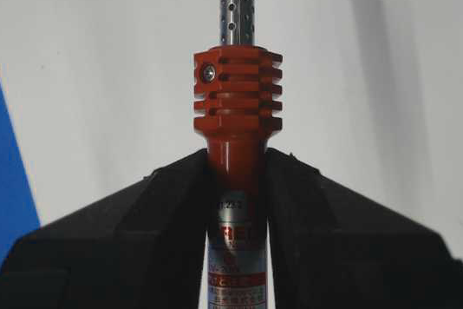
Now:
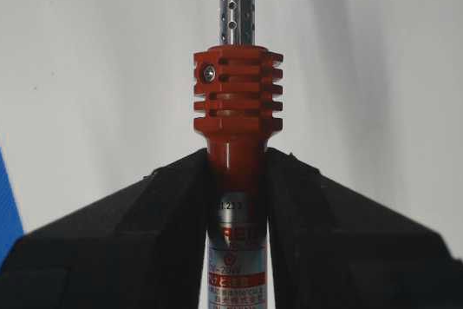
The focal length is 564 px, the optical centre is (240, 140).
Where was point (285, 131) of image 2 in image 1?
hidden
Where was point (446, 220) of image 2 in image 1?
[427, 183]
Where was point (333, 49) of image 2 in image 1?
[309, 22]
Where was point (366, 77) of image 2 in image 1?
[341, 48]
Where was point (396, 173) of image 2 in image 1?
[376, 138]
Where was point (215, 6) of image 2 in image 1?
out of view
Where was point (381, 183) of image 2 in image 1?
[363, 148]
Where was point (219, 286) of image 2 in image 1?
moved
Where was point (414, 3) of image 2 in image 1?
out of view
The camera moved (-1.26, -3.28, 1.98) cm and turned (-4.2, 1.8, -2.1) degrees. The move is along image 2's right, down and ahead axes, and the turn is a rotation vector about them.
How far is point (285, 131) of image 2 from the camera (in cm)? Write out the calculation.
Same point in image 1: hidden, so can't triangulate
Depth by eye ≈ 23.7 cm
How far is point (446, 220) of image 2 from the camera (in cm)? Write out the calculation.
Same point in image 1: (427, 183)
Lens distortion: small
With the camera's turn undone = (427, 183) rotated by (4.2, -1.8, 2.1) degrees = (406, 148)
Disparity in y = 148 - 220 = -72 px
Pixels from centre = 148 - 140 = 8 px
Depth = (focal length × move down - pixels from centre × move ahead) / disparity = (564 × (-3.28) - 8 × 1.98) / (-72) = (-1849.92 - 15.84) / (-72) = -1865.76 / (-72) = 25.9 cm
